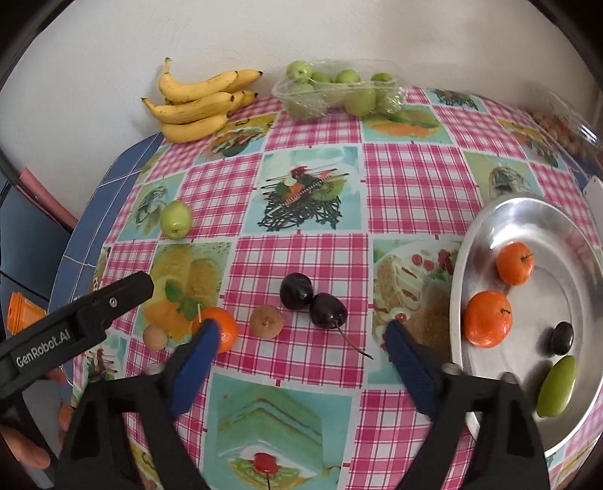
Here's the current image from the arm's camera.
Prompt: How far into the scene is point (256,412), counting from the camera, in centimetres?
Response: Roughly 14.8 centimetres from the viewpoint.

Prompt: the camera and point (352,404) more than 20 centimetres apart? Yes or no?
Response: no

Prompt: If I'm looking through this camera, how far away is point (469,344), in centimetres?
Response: The camera is 12.7 centimetres from point (469,344).

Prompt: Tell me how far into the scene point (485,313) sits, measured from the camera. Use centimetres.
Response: 11.2 centimetres or so.

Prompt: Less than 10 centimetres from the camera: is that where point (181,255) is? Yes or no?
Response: no

